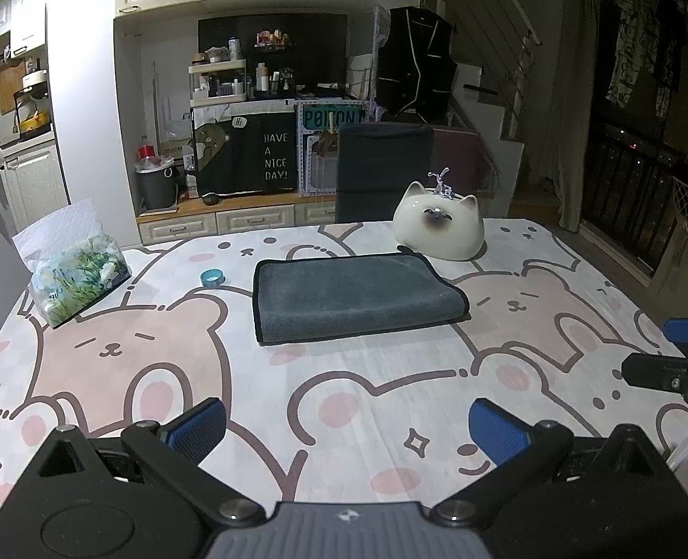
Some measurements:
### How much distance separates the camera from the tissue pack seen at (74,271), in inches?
19.2 inches or so.

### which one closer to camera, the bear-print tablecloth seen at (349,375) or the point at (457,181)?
The bear-print tablecloth seen at (349,375) is the nearer one.

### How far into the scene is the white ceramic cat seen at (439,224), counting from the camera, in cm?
About 63.8 centimeters from the camera.

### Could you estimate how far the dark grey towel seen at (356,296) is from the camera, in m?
The dark grey towel seen at (356,296) sits about 0.541 meters away.

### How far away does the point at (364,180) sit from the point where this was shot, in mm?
Looks like 1359 millimeters.

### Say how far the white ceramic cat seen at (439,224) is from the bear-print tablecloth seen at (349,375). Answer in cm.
Around 34.1 centimeters.

